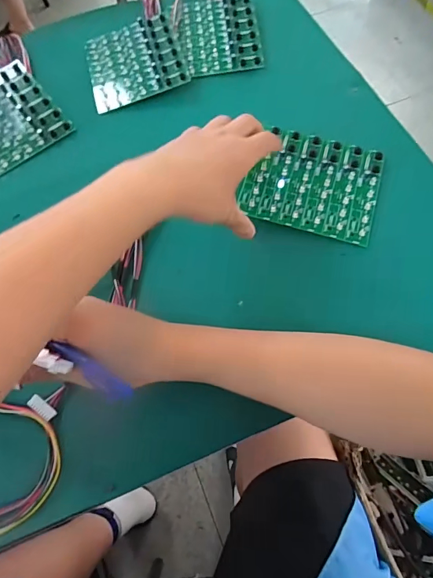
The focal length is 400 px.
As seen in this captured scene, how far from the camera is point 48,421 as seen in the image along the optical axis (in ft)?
1.113

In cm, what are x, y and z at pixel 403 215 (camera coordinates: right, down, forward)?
(19.2, -7.5, 40.6)

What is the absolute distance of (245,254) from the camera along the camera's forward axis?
414 mm

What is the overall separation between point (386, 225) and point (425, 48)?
141.0cm

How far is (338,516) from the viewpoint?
1.556ft

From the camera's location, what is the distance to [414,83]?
4.516ft

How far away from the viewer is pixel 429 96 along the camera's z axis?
134.5cm

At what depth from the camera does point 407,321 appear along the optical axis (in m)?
0.391

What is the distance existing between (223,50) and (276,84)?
3.54 inches

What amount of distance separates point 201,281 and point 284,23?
1.221 feet

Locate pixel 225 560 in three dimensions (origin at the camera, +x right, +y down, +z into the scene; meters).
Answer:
(0.012, 0.370, 0.546)

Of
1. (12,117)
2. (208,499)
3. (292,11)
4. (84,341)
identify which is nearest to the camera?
(84,341)

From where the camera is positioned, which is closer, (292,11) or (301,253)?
(301,253)

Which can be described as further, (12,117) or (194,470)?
(194,470)

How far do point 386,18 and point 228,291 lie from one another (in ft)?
5.492

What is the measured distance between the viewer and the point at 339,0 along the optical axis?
1593mm

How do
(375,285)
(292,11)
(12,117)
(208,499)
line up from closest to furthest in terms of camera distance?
(375,285), (12,117), (292,11), (208,499)

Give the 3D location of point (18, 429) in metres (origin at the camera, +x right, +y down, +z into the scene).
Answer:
(-0.166, 0.118, 0.337)

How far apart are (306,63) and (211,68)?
0.118 metres

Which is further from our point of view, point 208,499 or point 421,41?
point 421,41

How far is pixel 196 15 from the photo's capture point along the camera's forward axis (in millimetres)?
530

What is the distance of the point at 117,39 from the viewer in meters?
0.522

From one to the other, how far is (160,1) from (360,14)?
1397 mm
